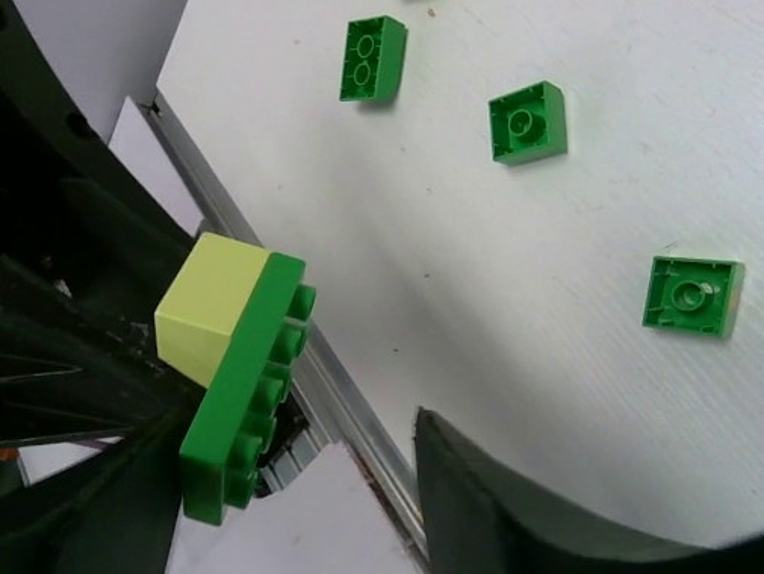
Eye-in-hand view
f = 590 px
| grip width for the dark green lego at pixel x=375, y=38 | 1.5 inches. |
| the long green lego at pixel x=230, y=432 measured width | 0.6 inches. |
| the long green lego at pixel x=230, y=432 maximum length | 2.7 inches. |
